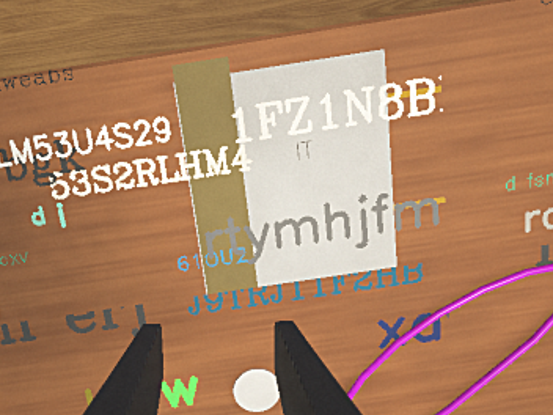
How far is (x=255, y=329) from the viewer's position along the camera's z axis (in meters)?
0.24

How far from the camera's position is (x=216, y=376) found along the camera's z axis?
23.7 cm

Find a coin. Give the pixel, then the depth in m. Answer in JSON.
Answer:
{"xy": [256, 389], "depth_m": 0.239}

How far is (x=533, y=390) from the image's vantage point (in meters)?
0.27

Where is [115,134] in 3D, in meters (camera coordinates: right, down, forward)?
(-0.073, -0.032, 0.211)

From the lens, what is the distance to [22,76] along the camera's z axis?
202 mm

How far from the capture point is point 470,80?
9.17 inches

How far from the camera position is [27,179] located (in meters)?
0.21

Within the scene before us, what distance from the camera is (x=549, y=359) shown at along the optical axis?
0.26 metres

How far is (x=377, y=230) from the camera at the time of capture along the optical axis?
0.24m
